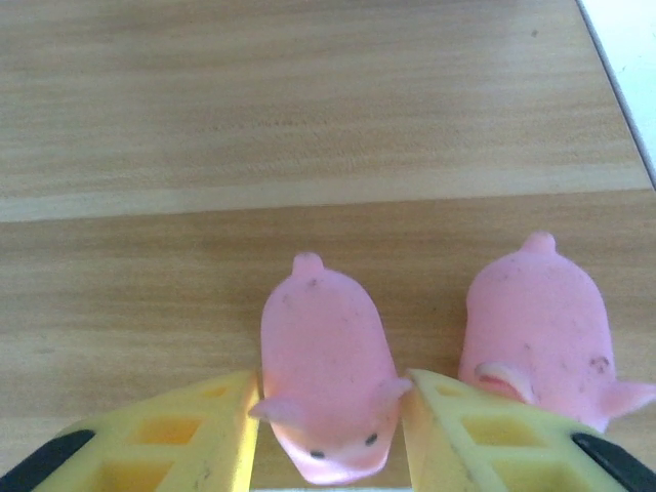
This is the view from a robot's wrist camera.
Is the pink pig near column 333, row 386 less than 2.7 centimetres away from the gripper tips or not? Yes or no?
yes
